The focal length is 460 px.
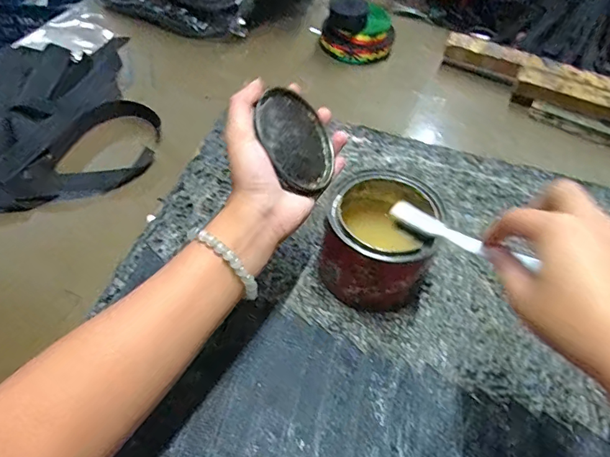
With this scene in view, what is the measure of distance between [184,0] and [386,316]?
559 millimetres

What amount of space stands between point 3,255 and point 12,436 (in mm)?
297

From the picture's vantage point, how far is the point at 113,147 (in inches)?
22.48

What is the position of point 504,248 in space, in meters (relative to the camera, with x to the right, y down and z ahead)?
(0.132, 0.013, 0.307)

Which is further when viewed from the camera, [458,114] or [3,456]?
[458,114]

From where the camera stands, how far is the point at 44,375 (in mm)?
257

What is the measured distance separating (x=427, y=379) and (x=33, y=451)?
292mm

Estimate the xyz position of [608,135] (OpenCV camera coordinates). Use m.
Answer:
(0.416, -0.128, 0.635)

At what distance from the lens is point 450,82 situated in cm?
70.6

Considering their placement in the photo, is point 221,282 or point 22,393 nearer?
point 22,393

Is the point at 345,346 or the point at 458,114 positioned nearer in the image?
the point at 345,346

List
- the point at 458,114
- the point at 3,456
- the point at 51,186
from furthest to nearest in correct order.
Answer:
1. the point at 458,114
2. the point at 51,186
3. the point at 3,456

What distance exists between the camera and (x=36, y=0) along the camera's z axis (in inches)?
71.01

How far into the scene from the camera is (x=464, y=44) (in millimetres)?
694

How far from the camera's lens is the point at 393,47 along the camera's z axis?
2.473 feet

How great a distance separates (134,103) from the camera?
0.617m

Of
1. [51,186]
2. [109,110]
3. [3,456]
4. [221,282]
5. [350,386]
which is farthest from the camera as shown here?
[109,110]

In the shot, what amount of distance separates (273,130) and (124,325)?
187 millimetres

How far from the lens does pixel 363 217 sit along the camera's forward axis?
463 mm

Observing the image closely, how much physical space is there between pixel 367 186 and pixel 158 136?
10.83 inches

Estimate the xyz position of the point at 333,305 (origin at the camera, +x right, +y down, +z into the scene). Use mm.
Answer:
(27, 72, 435)

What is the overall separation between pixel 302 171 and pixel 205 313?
0.148 meters

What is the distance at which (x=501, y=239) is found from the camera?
1.020ft
